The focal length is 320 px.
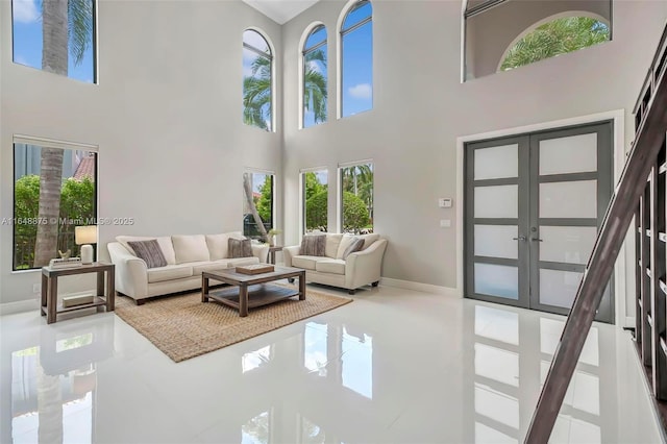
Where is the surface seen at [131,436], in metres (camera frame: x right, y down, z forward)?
(-1.09, 1.16, 1.75)

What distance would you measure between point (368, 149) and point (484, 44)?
7.52 ft

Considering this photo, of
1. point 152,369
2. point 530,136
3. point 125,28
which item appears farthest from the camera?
point 125,28

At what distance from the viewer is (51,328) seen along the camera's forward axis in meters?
3.41

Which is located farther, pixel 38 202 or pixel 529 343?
pixel 38 202

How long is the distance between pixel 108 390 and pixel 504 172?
4.79m

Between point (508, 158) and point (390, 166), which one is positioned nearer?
point (508, 158)

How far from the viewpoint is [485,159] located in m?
4.57

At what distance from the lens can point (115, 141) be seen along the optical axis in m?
4.82

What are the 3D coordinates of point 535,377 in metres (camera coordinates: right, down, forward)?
(1.49, 1.15, 2.40)

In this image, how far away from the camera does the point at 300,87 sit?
7086 millimetres

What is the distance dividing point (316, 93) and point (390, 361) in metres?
5.78

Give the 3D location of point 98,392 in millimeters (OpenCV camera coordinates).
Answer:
(-1586, 1150, 2182)

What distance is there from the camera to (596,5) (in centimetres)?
383

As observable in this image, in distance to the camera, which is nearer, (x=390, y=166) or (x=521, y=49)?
(x=521, y=49)

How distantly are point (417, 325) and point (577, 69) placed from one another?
11.5ft

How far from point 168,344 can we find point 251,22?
6.44m

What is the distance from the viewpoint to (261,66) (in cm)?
711

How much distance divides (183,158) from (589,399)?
5.97 m

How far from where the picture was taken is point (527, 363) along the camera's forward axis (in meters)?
2.63

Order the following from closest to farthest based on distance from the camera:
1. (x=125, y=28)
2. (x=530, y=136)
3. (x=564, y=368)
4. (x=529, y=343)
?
(x=564, y=368), (x=529, y=343), (x=530, y=136), (x=125, y=28)

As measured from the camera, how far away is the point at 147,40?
5145 millimetres

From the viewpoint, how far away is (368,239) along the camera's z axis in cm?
545
